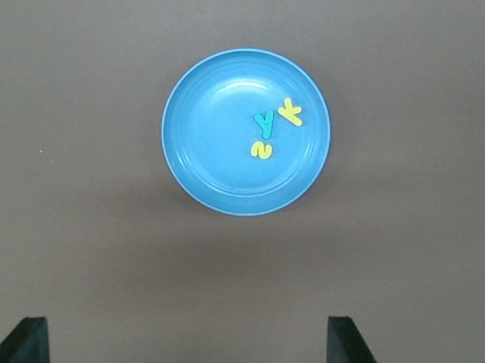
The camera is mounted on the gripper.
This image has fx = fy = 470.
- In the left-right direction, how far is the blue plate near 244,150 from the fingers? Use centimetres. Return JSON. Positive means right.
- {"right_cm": 4.0}
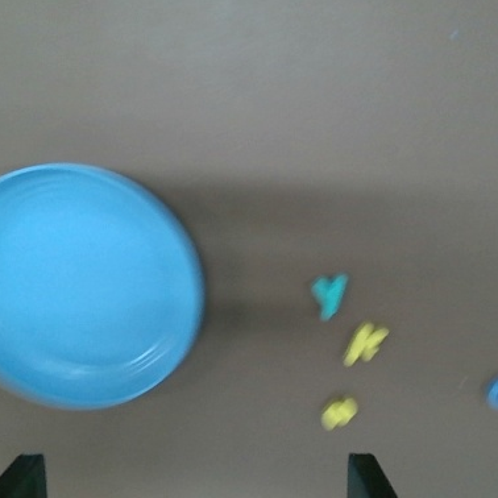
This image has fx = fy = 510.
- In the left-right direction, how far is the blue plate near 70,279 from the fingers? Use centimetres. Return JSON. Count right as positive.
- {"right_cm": -11.7}
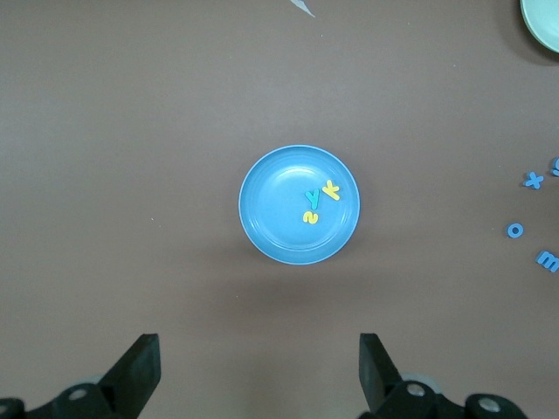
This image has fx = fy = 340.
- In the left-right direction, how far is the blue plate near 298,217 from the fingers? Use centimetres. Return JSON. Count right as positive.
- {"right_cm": 3.7}
